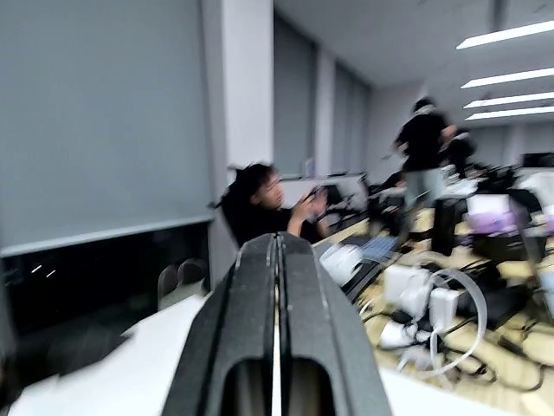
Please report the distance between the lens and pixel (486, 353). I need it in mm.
Around 457 mm
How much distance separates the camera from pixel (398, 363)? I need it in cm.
Around 43.3 cm
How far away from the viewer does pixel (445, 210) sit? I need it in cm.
Around 95.8 cm
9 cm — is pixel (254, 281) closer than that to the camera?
Yes
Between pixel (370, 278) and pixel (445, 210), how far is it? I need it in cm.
Around 45.8 cm
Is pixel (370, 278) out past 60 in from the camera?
No
